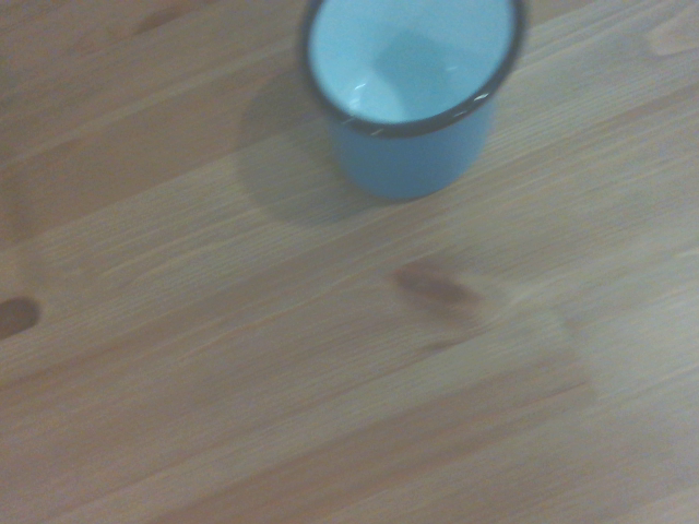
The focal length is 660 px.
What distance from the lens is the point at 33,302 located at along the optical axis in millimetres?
342

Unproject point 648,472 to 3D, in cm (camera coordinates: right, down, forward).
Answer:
(12.9, 8.6, 28.4)

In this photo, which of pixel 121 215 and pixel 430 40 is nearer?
pixel 430 40

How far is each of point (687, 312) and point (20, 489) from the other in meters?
0.32

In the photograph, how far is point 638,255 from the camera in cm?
30.9

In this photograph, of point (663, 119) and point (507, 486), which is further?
point (663, 119)

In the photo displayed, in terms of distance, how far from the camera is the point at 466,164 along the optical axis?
322 mm

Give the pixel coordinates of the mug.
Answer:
(409, 97)

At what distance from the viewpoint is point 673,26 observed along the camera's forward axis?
0.34 metres

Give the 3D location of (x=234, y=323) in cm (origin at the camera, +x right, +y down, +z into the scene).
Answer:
(-5.5, 2.7, 32.5)

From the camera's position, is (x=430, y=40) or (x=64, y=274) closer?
(x=430, y=40)

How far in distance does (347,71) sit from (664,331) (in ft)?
0.59

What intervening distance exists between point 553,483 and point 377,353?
0.310ft

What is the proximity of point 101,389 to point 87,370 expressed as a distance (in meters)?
0.01

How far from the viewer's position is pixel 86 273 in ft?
1.12

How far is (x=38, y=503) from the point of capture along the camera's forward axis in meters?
0.31

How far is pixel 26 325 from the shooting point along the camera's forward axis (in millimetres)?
339

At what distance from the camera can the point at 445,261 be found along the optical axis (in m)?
0.32
